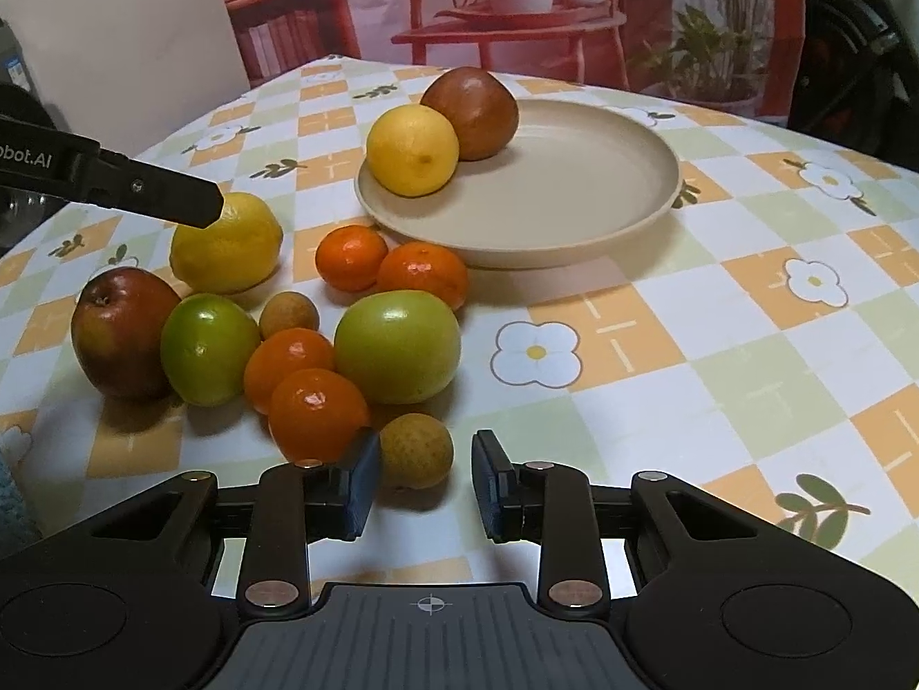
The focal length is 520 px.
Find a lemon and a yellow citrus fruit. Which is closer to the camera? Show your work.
Lemon: at (228, 243), depth ~ 24.8 cm
Yellow citrus fruit: at (412, 151), depth ~ 28.4 cm
Compare the depths: 24.8 < 28.4
Closer to the camera: lemon
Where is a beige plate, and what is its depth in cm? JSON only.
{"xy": [587, 184], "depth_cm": 29.9}
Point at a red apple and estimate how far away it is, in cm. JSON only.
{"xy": [121, 333], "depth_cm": 19.7}
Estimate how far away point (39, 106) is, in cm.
91.5
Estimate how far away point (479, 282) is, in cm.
25.4
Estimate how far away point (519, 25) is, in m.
0.83
